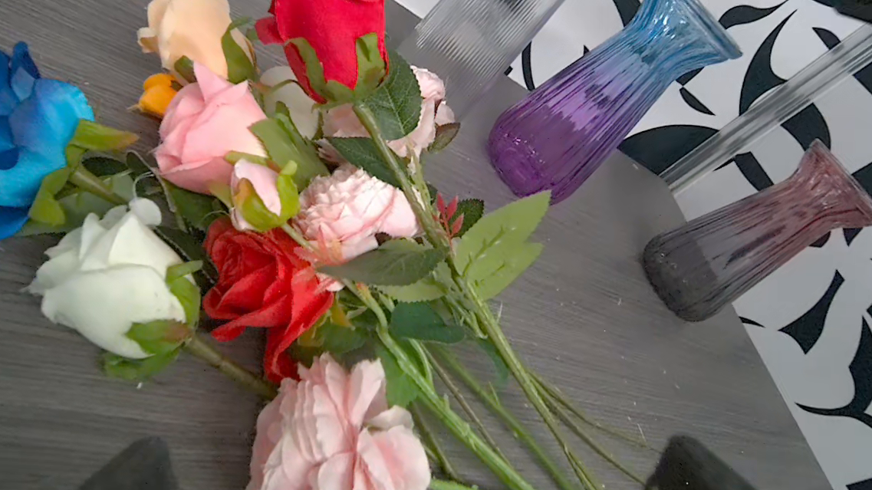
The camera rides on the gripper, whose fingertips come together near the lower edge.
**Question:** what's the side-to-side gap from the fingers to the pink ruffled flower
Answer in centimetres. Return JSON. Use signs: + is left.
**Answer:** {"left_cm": 2.4}

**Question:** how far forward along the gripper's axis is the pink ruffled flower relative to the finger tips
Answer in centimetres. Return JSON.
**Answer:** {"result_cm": 6.9}

